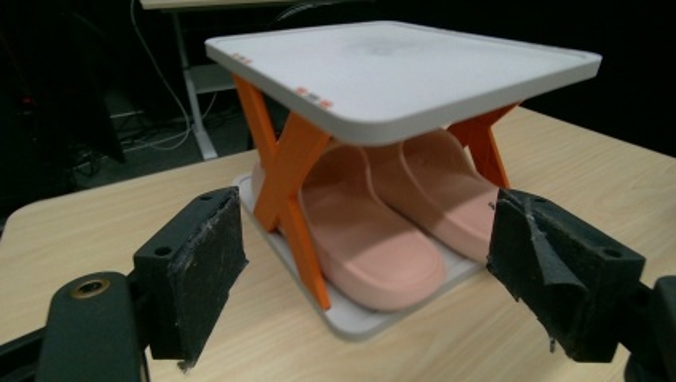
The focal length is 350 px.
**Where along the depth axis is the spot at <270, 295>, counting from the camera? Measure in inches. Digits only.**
11.4

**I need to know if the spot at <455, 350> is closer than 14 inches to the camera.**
Yes

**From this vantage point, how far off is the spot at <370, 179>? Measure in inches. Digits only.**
13.8

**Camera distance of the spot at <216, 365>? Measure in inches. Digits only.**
9.5

